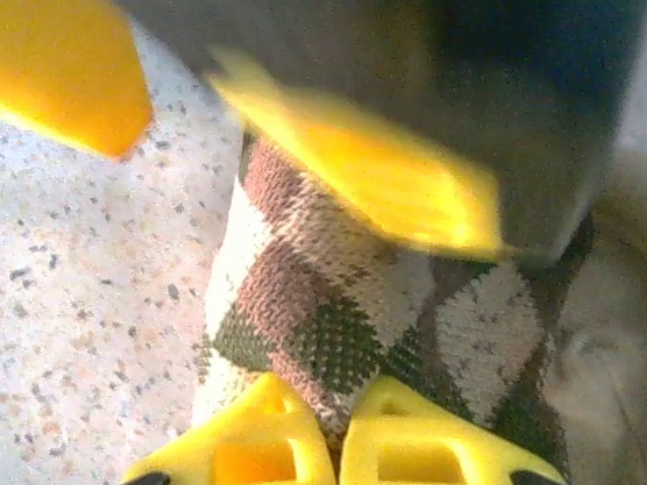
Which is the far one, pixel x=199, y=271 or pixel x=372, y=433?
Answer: pixel x=199, y=271
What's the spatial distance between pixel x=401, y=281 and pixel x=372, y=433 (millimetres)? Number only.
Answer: 24
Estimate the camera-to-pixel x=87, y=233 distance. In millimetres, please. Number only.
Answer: 152
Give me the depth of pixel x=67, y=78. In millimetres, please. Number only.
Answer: 102
